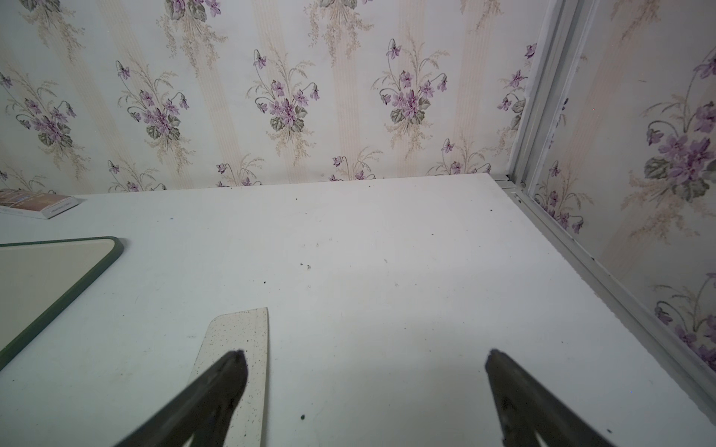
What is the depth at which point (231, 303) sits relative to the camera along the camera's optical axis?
265 millimetres

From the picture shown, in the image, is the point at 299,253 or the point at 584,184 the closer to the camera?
the point at 299,253

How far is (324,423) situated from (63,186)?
712 mm

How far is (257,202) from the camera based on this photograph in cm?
43.3

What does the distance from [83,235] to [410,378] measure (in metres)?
0.499

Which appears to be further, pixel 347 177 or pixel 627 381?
pixel 347 177

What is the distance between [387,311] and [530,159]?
421mm

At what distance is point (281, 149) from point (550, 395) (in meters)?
0.502

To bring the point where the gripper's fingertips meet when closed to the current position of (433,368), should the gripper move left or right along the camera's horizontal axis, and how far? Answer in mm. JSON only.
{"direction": "right", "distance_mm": 62}

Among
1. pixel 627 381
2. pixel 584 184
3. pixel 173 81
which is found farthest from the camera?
pixel 173 81

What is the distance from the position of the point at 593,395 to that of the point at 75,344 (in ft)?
1.449

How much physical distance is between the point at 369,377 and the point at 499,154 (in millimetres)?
482

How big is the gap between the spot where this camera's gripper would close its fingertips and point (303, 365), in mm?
138

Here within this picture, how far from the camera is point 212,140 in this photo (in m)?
0.480

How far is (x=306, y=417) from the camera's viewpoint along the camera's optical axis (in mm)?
181

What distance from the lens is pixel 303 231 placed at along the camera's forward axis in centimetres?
36.2

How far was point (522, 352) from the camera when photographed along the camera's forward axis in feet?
0.695

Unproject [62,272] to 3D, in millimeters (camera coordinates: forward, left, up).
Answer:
(309, 363, -57)

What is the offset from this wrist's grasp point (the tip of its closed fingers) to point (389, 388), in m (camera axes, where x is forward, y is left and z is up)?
(0.099, -0.024, -0.069)

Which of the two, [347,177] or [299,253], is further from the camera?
[347,177]

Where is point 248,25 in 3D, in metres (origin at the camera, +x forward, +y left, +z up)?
(0.392, 0.170, 0.288)

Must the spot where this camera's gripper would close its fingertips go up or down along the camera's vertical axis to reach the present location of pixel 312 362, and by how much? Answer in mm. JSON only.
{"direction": "down", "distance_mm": 59}

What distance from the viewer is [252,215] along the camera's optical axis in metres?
0.401

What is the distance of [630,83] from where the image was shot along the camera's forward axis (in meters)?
0.305

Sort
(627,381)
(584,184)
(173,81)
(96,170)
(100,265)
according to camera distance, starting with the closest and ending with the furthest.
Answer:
(627,381) → (100,265) → (584,184) → (173,81) → (96,170)

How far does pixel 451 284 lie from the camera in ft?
0.896

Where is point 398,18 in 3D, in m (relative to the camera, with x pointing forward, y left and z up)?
(0.388, -0.064, 0.296)
